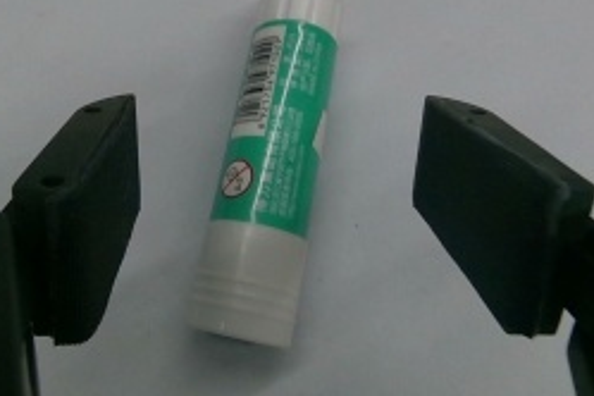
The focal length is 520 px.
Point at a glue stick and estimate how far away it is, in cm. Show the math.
Position in the image: (273, 165)
Opposite edges: (227, 151), (318, 169)
Apparent span = √((318 - 227)² + (169 - 151)²) = 93 px
Real span ≈ 2.3 cm
Depth = focal length · real span / apparent span = 520 · 2.3 / 93 = 12.9 cm
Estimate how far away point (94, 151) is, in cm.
8.0
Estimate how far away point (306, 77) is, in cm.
13.6
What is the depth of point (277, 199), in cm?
12.4
